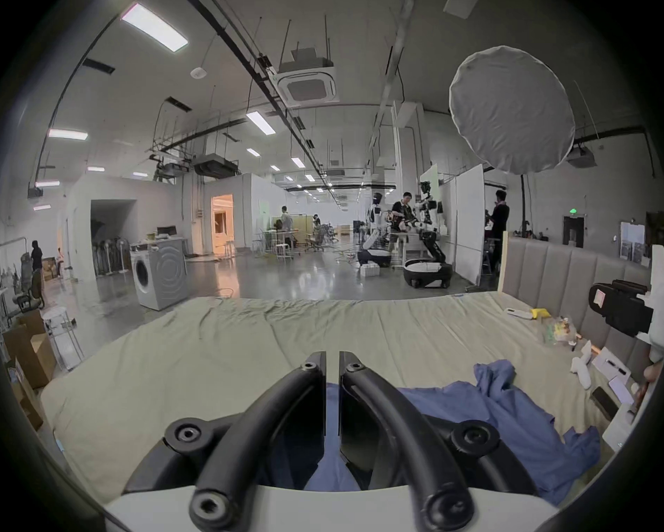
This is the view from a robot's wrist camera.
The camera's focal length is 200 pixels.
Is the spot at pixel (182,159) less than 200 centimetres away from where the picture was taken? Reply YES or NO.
NO
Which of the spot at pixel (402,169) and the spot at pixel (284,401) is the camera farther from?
the spot at pixel (402,169)
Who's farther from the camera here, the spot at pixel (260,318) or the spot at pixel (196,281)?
the spot at pixel (196,281)
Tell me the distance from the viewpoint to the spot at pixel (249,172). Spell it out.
six hundred eighty-nine centimetres
